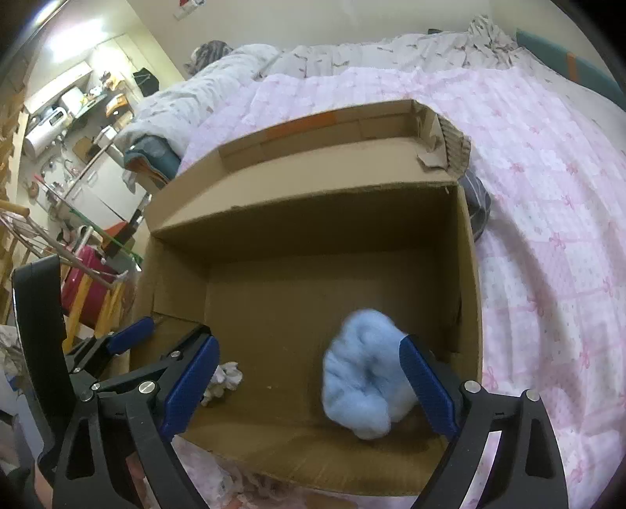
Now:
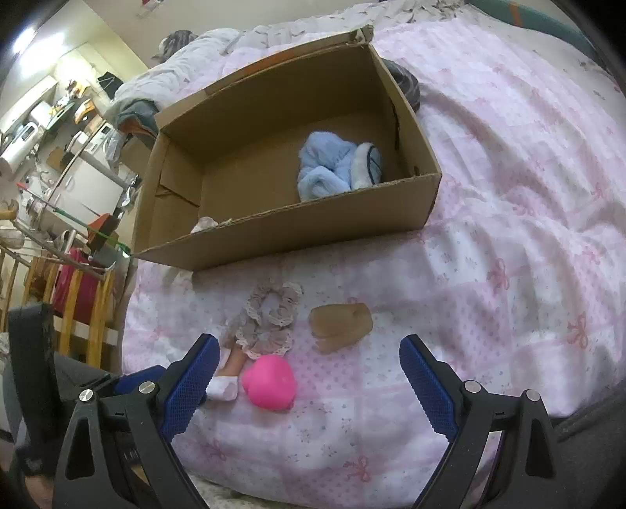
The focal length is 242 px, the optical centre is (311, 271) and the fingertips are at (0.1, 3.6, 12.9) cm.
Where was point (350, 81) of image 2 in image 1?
[410, 223]
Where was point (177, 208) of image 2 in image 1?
[174, 335]
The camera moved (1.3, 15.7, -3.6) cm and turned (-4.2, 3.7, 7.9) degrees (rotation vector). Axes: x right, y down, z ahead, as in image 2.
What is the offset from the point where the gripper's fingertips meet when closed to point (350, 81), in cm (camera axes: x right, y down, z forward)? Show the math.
Same point in image 1: (410, 223)
Lens distortion: too large to triangulate
Depth: about 20.7 cm
Right of the camera: about 4.4 cm
Down from the camera: about -21.5 cm
Offset = (right, down, depth) - fingertips = (4.4, -21.5, 20.7) - (0.1, 3.6, 12.9) = (4.3, -25.1, 7.8) cm
If I closed now, would that point be between the fingertips? no
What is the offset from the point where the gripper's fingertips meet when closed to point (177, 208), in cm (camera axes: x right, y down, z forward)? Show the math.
Same point in image 1: (174, 335)
Lens distortion: too large to triangulate
Depth: about 26.8 cm
Right of the camera: about -17.2 cm
Down from the camera: about -8.0 cm
Offset = (right, down, depth) - fingertips = (-17.2, -8.0, 26.8) - (0.1, 3.6, 12.9) = (-17.3, -11.6, 13.9) cm
If I closed now, would that point be between the fingertips? no
